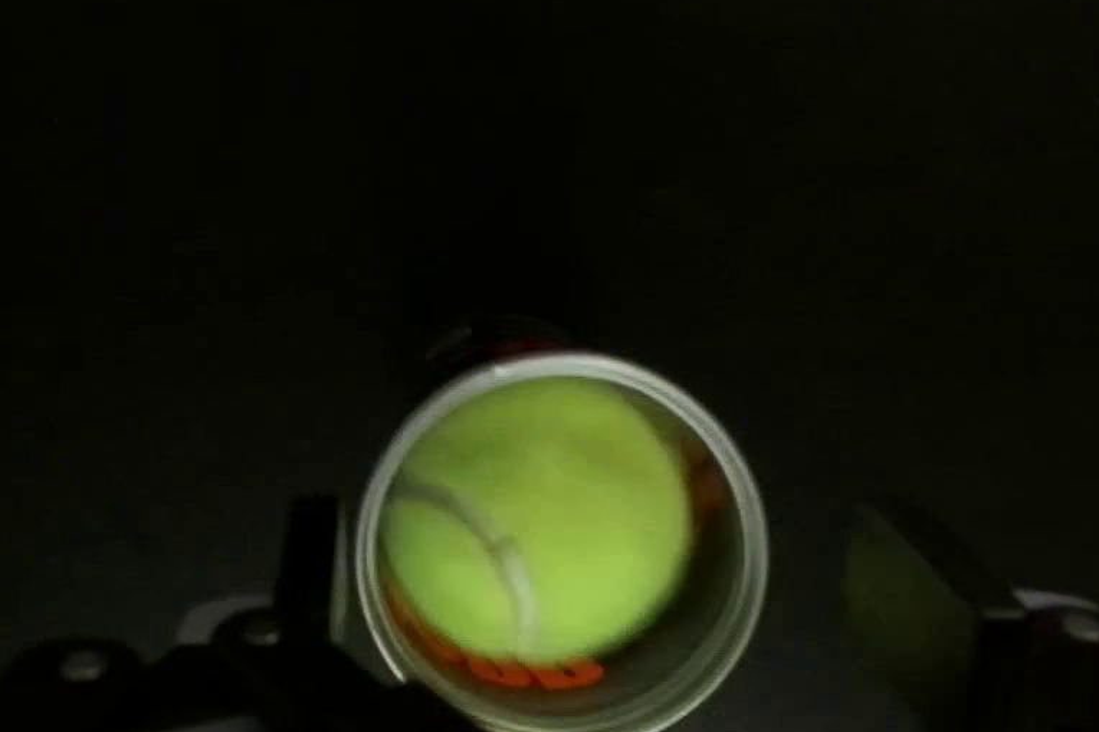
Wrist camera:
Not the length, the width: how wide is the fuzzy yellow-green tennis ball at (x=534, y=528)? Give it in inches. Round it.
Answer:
approx. 2 inches
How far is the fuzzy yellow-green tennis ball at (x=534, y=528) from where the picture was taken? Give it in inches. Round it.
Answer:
approx. 8 inches
